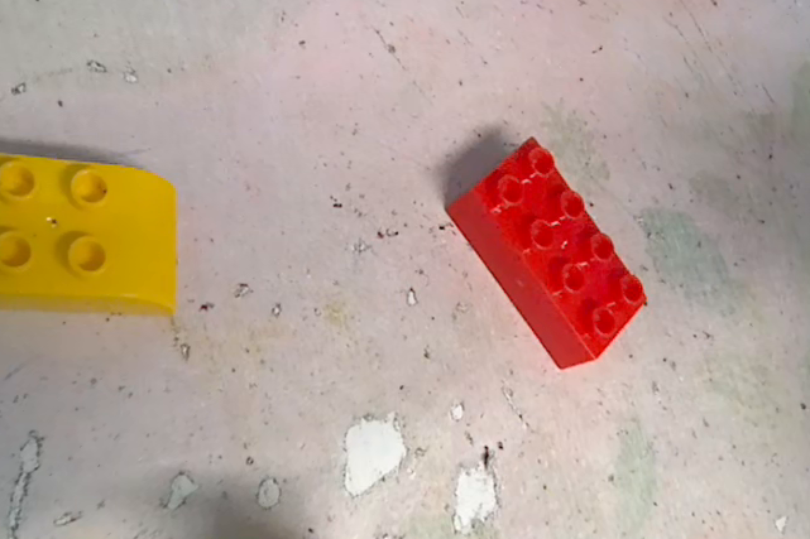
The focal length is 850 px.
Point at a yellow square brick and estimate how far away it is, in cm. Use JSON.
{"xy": [27, 231], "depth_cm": 20.0}
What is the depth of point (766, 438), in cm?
31.5
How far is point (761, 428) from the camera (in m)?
0.315
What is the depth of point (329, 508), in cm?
23.5
